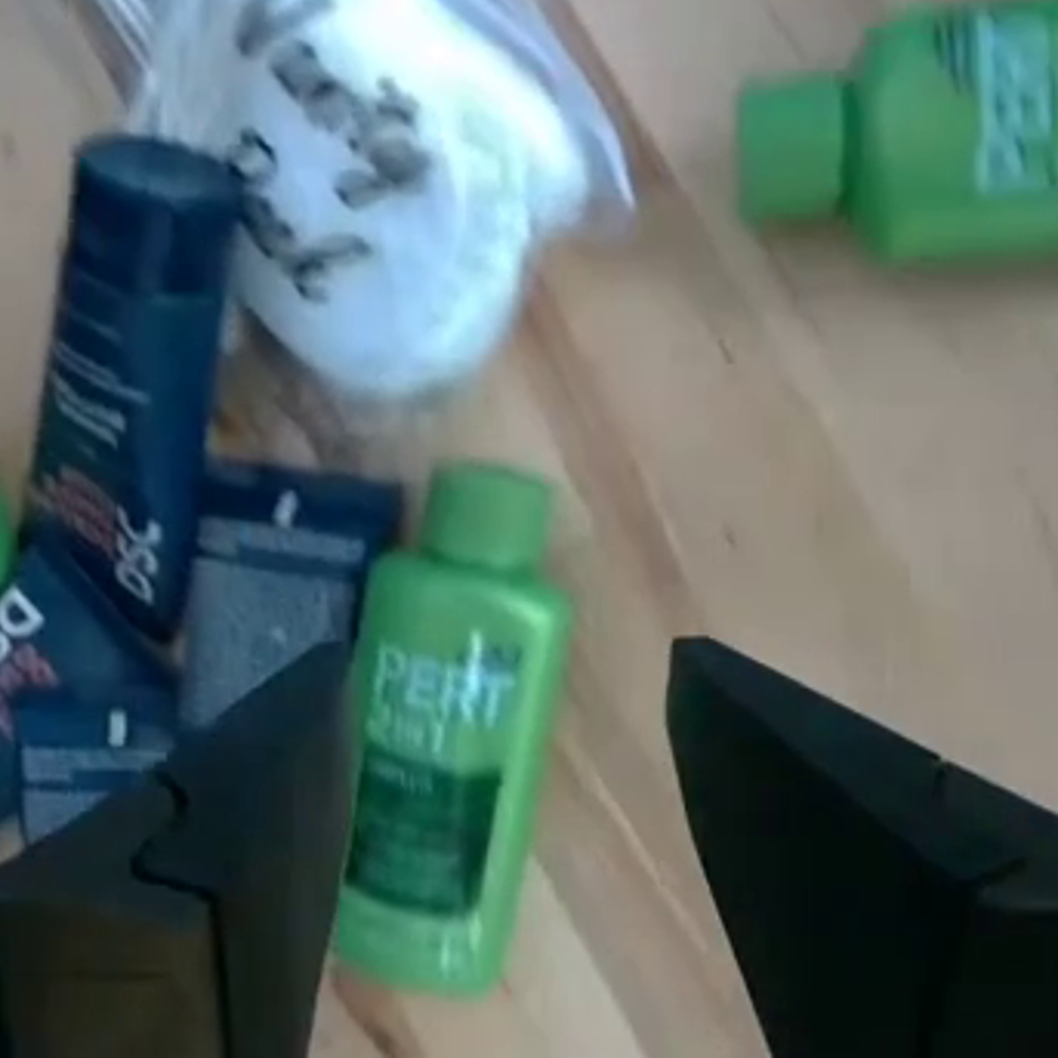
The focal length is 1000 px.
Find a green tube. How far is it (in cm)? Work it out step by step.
Position in the image: (430, 766)
Edges: (399, 985), (493, 466)
Size in the image = sqrt((493 - 399)**2 + (985 - 466)**2) = 527 px
Actual size ~ 9.3 cm
Distance = focal length * actual size / size in the image = 1000 * 9.3 / 527 = 17.6 cm
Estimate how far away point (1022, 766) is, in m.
0.169
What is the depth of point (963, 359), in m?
0.166
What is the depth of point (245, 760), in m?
0.075
